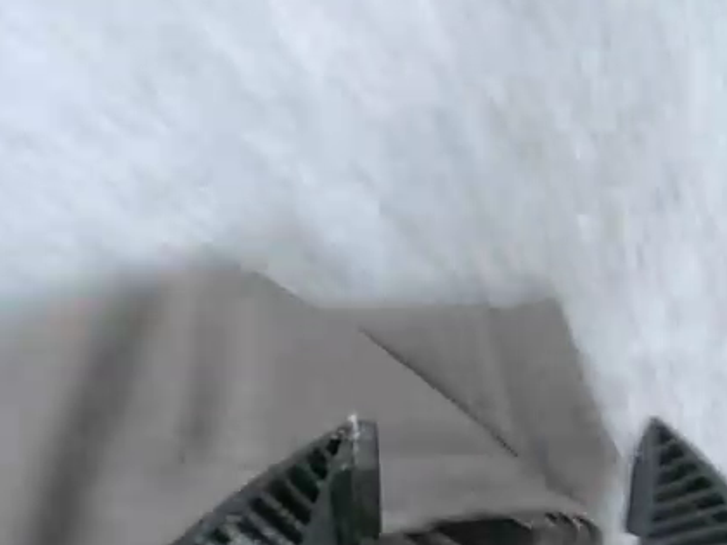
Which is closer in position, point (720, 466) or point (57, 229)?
point (57, 229)

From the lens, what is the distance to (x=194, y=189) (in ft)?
0.70

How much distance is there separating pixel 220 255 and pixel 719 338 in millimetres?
155

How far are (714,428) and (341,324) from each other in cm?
12.2

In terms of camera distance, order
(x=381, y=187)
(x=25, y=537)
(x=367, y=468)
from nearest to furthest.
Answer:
(x=367, y=468), (x=25, y=537), (x=381, y=187)

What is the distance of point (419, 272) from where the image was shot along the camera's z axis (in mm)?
225

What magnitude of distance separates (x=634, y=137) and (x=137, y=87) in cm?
14.6

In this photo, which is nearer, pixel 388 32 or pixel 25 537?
pixel 25 537

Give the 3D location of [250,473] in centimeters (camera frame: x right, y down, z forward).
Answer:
(-3.0, 5.4, 21.0)

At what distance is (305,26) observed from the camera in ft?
0.74

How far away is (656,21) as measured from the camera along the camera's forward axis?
24.8 cm

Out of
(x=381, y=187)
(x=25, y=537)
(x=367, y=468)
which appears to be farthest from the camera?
(x=381, y=187)

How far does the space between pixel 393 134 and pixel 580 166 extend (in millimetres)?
59

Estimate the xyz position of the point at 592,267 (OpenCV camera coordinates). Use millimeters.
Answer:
(70, -2, 237)

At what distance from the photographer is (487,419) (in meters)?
0.23

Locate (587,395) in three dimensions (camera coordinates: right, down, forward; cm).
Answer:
(6.7, 3.7, 23.2)

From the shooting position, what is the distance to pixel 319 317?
218 millimetres

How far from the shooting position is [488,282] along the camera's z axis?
0.753 ft

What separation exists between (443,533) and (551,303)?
7.4 centimetres

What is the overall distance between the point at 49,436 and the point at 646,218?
181mm

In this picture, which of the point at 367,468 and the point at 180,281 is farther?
the point at 180,281

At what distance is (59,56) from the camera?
8.35 inches

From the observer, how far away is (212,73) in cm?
21.9
